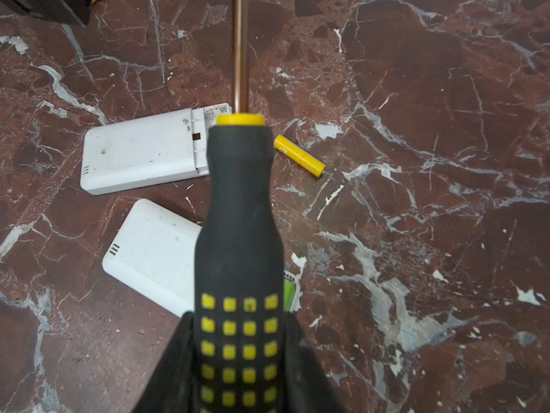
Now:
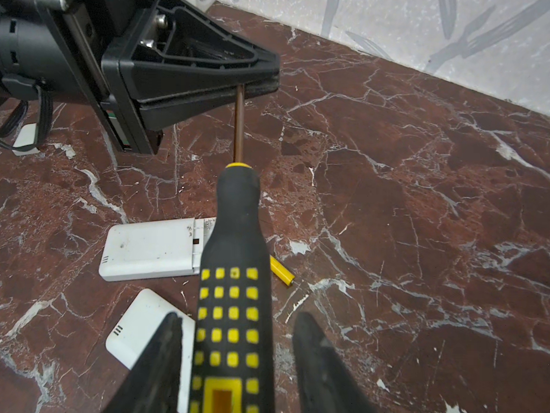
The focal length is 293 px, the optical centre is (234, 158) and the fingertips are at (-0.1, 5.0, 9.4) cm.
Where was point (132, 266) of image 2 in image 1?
[120, 174]
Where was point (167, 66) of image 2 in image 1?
out of view
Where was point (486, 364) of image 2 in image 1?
out of view
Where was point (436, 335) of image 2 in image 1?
[506, 215]
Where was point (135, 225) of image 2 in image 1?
[117, 125]
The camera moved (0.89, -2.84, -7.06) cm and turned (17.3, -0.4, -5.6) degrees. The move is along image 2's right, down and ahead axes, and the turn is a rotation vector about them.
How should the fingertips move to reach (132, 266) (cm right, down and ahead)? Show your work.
Same point in image 1: (120, 174)
Lens distortion: small
With the camera's turn undone = (120, 174) rotated by (-17.3, 0.4, 5.6) degrees = (110, 255)
Disparity in x = 110 - 132 = -22 px
Pixels from centre = 110 - 234 = -124 px
Depth = (focal length * move right - pixels from centre * move ahead) / disparity = (293 * 0.89 - (-124) * (-7.06)) / (-22) = (260.77 - 875.44) / (-22) = -614.67 / (-22) = 27.9 cm
Right of the camera: about -9.7 cm
Down from the camera: about 9.6 cm
From the fingertips = (right, down, depth) - fingertips = (-9.7, 9.6, 27.9) - (-0.1, 5.0, 9.4) = (-9.6, 4.6, 18.5) cm
Between the fingers? no
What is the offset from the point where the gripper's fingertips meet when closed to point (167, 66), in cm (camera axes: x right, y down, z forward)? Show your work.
Same point in image 1: out of view, so can't triangulate
Estimated depth: about 14.1 cm
Right of the camera: about -3.2 cm
Down from the camera: about -4.2 cm
From the fingertips = (right, down, depth) - fingertips = (-3.2, -4.2, 14.1) - (-0.1, 5.0, 9.4) = (-3.1, -9.2, 4.7) cm
Between the fingers? no
